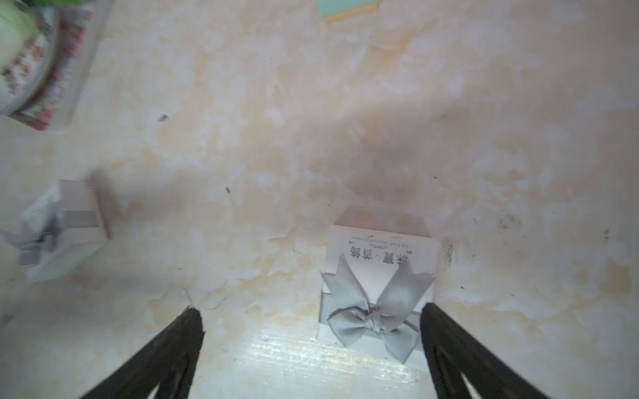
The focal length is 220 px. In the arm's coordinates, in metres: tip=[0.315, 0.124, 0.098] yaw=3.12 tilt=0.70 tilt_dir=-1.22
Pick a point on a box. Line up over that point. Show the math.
Box: at (373, 251)
Spot straight below the gripper: (339, 286)
Gap right in the image ~ 0.024 m
Gap up in the image ~ 0.024 m
Image right, in the arm's axes = (cos(yaw), sin(yaw)) = (cos(3.12), sin(3.12)) = (-1.000, 0.022)
Image up, in the arm's axes = (-sin(yaw), cos(yaw)) = (-0.022, -1.000)
Move = gap right * image right + gap up * image up = 0.024 * (-1.000, 0.022) + 0.024 * (-0.022, -1.000) = (-0.025, -0.023) m
New position = tip + move = (0.315, 0.124) + (-0.025, -0.023) = (0.290, 0.101) m
Distance to move = sqrt((-0.025)**2 + (-0.023)**2) = 0.034 m
Lined up before the move (within 0.02 m)? 0.034 >= 0.02, so no
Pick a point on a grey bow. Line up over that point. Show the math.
Grey bow: at (356, 318)
Spot straight below the gripper: (339, 286)
Gap right in the image ~ 0.011 m
Gap up in the image ~ -0.018 m
Image right, in the arm's axes = (cos(yaw), sin(yaw)) = (cos(3.12), sin(3.12)) = (-1.000, 0.022)
Image up, in the arm's axes = (-sin(yaw), cos(yaw)) = (-0.022, -1.000)
Move = gap right * image right + gap up * image up = 0.011 * (-1.000, 0.022) + (-0.018) * (-0.022, -1.000) = (-0.011, 0.018) m
New position = tip + move = (0.315, 0.124) + (-0.011, 0.018) = (0.304, 0.142) m
Distance to move = sqrt((-0.011)**2 + 0.018**2) = 0.021 m
Lined up before the move (within 0.02 m)? 0.021 >= 0.02, so no
